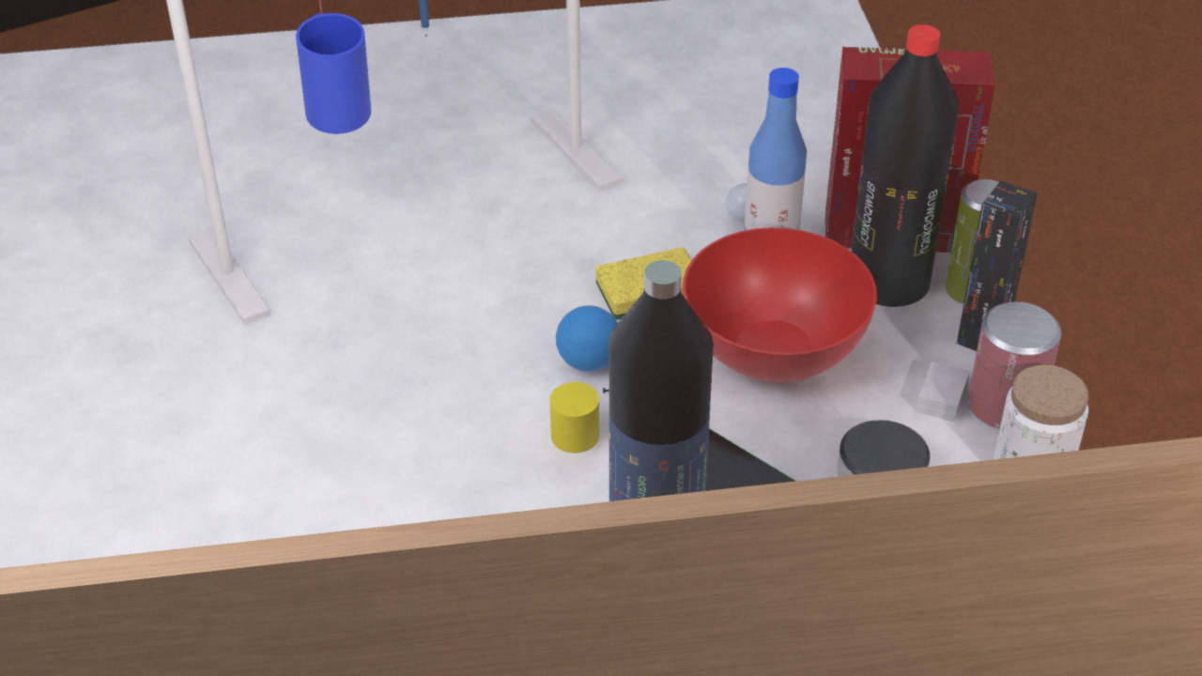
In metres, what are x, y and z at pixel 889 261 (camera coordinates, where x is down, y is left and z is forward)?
(-0.079, -0.299, 1.807)

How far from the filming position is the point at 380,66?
218.5 cm

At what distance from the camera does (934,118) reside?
1.691m

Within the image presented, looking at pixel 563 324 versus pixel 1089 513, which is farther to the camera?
pixel 563 324

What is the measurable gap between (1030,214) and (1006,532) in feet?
2.206

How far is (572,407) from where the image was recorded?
166.8 cm

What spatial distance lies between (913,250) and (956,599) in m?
0.717

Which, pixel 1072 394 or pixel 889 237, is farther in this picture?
pixel 889 237

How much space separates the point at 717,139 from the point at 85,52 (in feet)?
2.668

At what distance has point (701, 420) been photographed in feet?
4.896

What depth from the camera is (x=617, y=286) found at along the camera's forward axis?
1.837m

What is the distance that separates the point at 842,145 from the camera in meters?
1.825

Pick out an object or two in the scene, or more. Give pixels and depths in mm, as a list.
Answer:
- bottle [777, 160]: 1797 mm
- mug [333, 72]: 1721 mm

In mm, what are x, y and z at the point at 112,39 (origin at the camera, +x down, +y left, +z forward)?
(-659, 1080, 3859)

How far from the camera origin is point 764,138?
179.5cm

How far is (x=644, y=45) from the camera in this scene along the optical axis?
2.217 meters

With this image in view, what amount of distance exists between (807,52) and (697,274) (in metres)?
0.532

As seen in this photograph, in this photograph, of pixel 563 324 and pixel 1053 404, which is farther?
pixel 563 324
